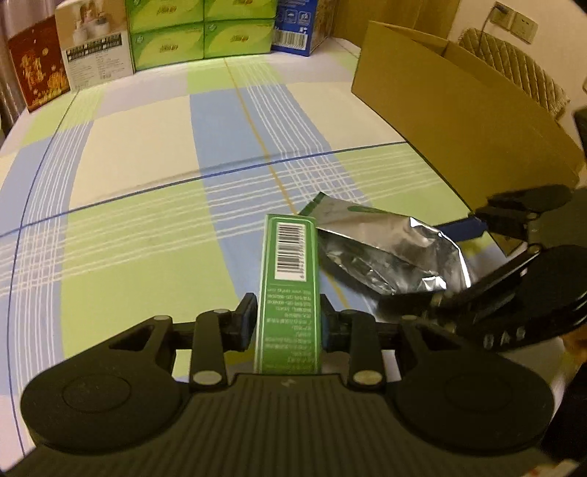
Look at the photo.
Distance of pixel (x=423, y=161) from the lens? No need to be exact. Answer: Its depth is about 317 mm.
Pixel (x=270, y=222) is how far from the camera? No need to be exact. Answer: That's 156 mm.
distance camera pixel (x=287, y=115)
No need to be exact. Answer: Close to 331 mm.
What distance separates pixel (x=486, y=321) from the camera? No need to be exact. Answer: It's roughly 93 mm from the lens.
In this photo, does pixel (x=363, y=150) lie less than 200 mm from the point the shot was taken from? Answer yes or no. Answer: No
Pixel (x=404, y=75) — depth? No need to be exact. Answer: Pixel (x=404, y=75) sits about 286 mm away.
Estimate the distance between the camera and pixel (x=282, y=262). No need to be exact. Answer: Roughly 138 mm.
